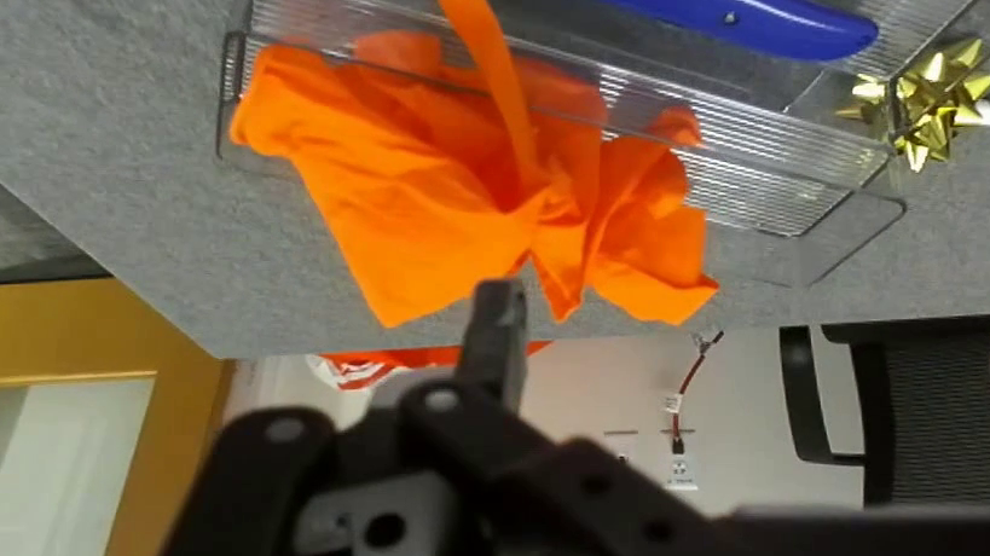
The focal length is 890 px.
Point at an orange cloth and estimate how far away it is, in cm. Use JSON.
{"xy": [462, 184], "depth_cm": 29.9}
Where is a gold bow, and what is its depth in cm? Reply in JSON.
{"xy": [941, 87], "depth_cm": 40.4}
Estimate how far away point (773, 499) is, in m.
1.855
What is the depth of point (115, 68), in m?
0.439
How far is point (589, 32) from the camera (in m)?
0.338
